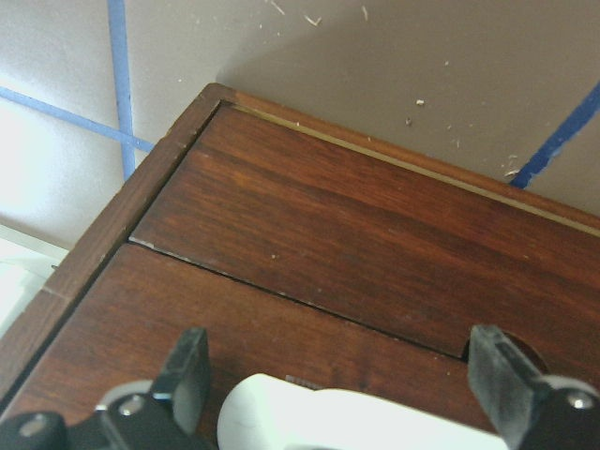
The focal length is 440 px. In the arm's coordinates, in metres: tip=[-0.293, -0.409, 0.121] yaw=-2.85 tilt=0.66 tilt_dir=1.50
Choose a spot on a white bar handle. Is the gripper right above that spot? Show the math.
White bar handle: pixel (347, 423)
Going straight down, the gripper lands at: (389, 132)
Offset right in the image ≈ 0.010 m, after correcting for the viewing angle (in raw pixels, the point is left of the landing spot)
Offset up in the image ≈ -0.012 m
Image right, in the arm's axes = (cos(yaw), sin(yaw)) = (cos(-2.85), sin(-2.85)) = (-0.958, -0.287)
Image up, in the arm's axes = (-sin(yaw), cos(yaw)) = (0.287, -0.958)
Move = offset right × image right + offset up × image up = 0.010 × (-0.958, -0.287) + (-0.012) × (0.287, -0.958) = (-0.013, 0.009) m
Target = tip + move = (-0.293, -0.409) + (-0.013, 0.009) = (-0.306, -0.400) m
Length of the move = √((-0.013)² + 0.009²) = 0.016 m
Lined up (within 0.02 m)? 0.016 < 0.02, so yes
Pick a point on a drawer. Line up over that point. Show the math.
Drawer: pixel (169, 309)
Going straight down, the gripper lands at: (389, 132)
Offset right in the image ≈ -0.059 m
Offset up in the image ≈ 0.007 m, after correcting for the viewing angle (in raw pixels, the point is below the landing spot)
Image right, in the arm's axes = (cos(yaw), sin(yaw)) = (cos(-2.85), sin(-2.85)) = (-0.958, -0.287)
Image up, in the arm's axes = (-sin(yaw), cos(yaw)) = (0.287, -0.958)
Move = offset right × image right + offset up × image up = -0.059 × (-0.958, -0.287) + 0.007 × (0.287, -0.958) = (0.059, 0.010) m
Target = tip + move = (-0.293, -0.409) + (0.059, 0.010) = (-0.234, -0.399) m
Length of the move = √(0.059² + 0.010²) = 0.060 m
Lined up before moving (within 0.02 m)? 0.060 ≥ 0.02, so no
